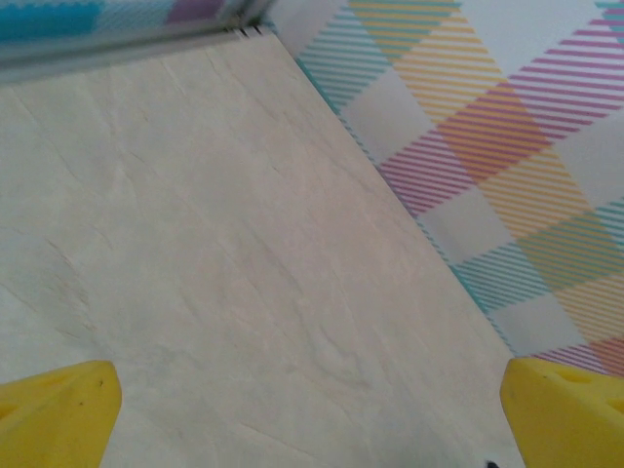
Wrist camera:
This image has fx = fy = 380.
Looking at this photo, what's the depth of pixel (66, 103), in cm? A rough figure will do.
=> I'd say 25 centimeters.
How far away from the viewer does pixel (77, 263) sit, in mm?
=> It's 215 millimeters away.
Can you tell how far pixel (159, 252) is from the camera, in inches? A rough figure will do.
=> That's 10 inches.
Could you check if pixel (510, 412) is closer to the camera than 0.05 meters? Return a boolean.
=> false
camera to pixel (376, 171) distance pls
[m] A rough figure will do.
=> 0.48 meters from the camera.
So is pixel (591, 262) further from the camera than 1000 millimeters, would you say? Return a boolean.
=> false
